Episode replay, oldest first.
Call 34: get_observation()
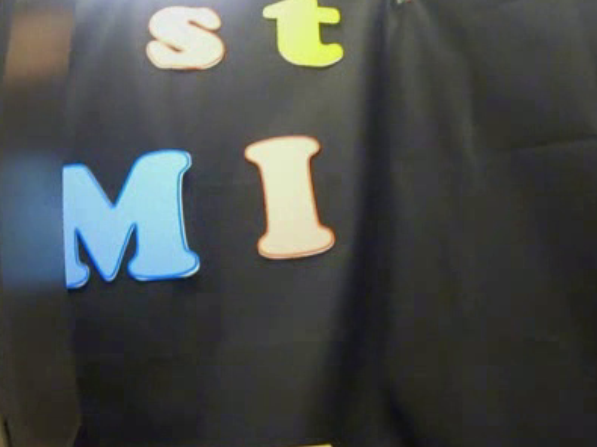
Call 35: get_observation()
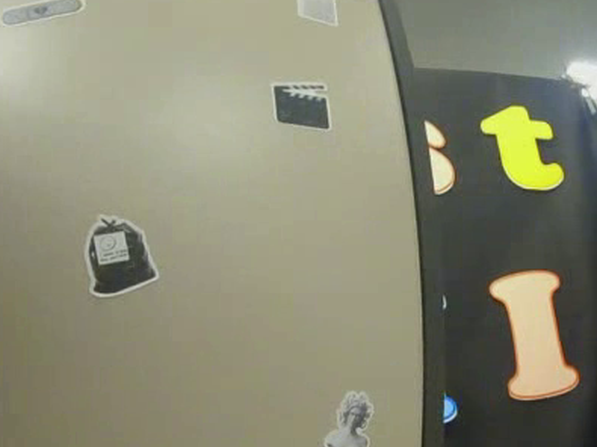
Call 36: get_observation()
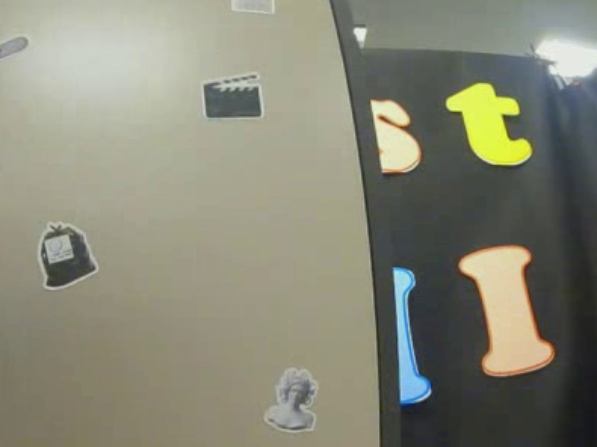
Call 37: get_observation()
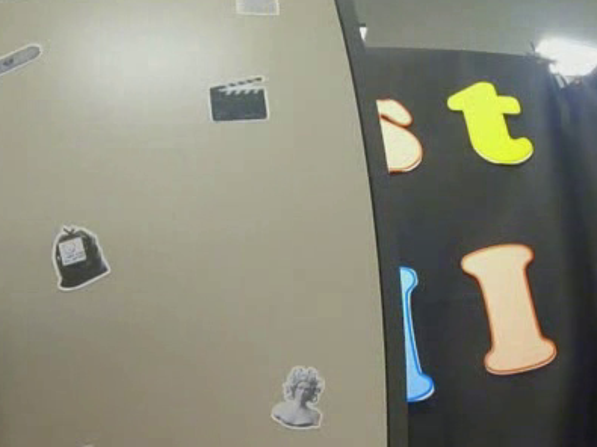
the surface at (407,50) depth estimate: 132.9 centimetres.
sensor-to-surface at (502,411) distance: 84.7 centimetres.
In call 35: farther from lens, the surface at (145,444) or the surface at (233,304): The surface at (233,304).
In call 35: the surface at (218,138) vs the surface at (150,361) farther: The surface at (218,138).
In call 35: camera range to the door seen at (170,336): 25.9 centimetres.
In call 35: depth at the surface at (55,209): 25.1 centimetres.
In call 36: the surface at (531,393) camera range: 86.0 centimetres.
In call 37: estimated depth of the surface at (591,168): 105.4 centimetres.
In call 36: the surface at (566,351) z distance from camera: 89.5 centimetres.
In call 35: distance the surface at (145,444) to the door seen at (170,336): 7.3 centimetres.
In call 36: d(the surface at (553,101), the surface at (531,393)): 91.3 centimetres.
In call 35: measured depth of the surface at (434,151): 117.7 centimetres.
